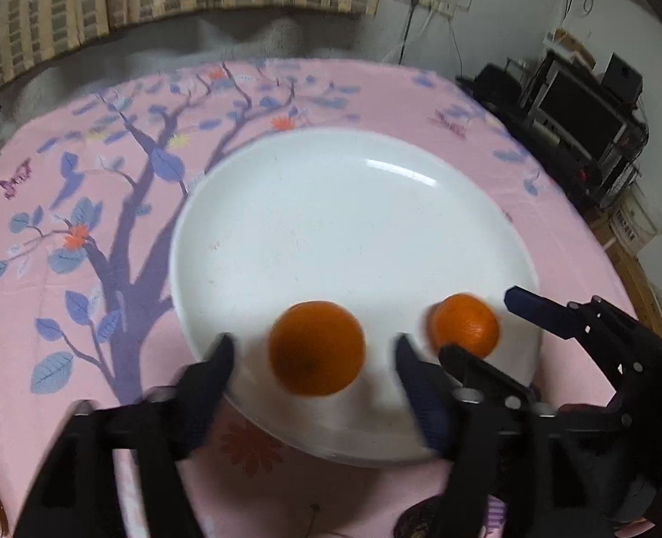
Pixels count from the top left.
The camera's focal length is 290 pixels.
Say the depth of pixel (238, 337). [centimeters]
That's 14.1 centimeters.
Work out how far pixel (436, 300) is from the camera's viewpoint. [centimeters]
Roughly 18.4 centimeters.
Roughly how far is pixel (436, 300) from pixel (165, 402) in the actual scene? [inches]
~6.6 inches
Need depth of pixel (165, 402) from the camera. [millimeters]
Estimated at 63 millimeters.
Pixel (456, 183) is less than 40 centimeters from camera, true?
yes
